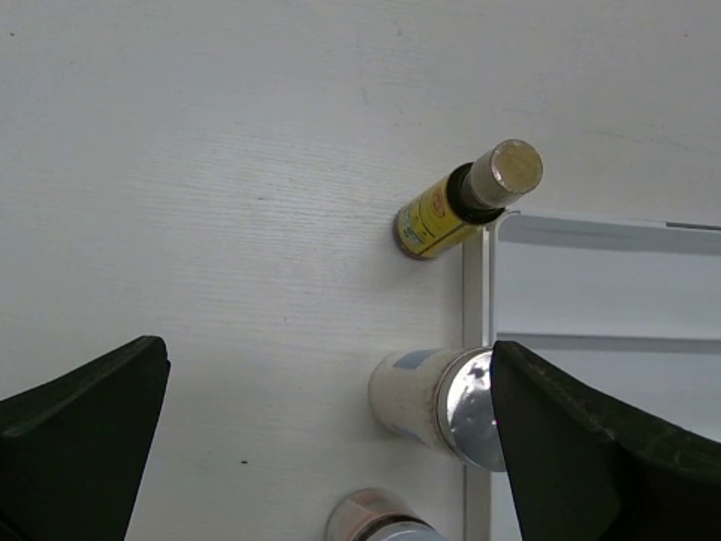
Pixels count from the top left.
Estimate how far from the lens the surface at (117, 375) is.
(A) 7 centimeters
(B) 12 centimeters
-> B
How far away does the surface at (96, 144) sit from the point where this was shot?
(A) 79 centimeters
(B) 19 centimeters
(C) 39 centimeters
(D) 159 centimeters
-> C
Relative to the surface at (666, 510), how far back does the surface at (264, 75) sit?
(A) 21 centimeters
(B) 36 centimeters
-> B
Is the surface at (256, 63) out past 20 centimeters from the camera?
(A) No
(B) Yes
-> B
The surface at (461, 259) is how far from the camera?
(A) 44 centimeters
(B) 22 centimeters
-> A
